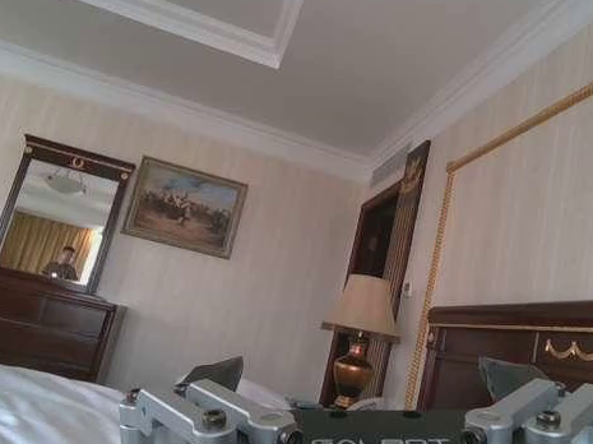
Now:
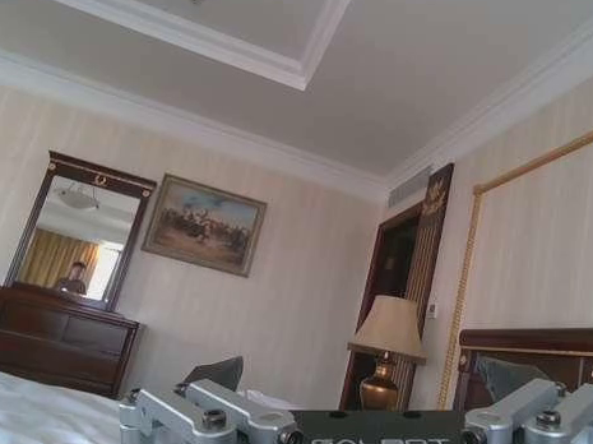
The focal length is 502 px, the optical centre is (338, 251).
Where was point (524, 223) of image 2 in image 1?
[492, 199]
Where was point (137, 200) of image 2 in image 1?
[115, 183]
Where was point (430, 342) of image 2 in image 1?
[404, 321]
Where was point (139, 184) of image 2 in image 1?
[117, 166]
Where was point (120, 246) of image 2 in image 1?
[101, 229]
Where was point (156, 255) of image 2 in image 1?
[136, 238]
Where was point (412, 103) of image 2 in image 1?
[387, 80]
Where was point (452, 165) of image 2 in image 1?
[428, 142]
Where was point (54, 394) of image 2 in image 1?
[3, 373]
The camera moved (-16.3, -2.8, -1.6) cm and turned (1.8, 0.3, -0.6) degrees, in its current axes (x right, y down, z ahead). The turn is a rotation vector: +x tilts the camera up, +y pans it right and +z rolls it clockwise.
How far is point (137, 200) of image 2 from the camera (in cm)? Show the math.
Same point in image 1: (115, 183)
Lens distortion: small
With the camera's turn undone = (115, 183) rotated by (-1.8, -0.3, 0.6) degrees = (113, 197)
Disparity in x = 113 - 137 = -24 px
Pixels from centre = 113 - 338 = -225 px
Depth = (focal length * move right - pixels from centre * move ahead) / disparity = (502 * (-16.3) - (-225) * (-1.6)) / (-24) = (-8182.6 - 360) / (-24) = -8542.6 / (-24) = 355.9 cm
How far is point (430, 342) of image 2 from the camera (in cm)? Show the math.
Same point in image 1: (404, 321)
Lens distortion: small
With the camera's turn undone = (404, 321) rotated by (-1.8, -0.3, 0.6) degrees = (401, 338)
Disparity in x = 401 - 430 = -29 px
Pixels from centre = 401 - 338 = 63 px
Depth = (focal length * move right - pixels from centre * move ahead) / disparity = (502 * (-16.3) - 63 * (-1.6)) / (-29) = (-8182.6 - (-100.8)) / (-29) = -8081.8 / (-29) = 278.7 cm
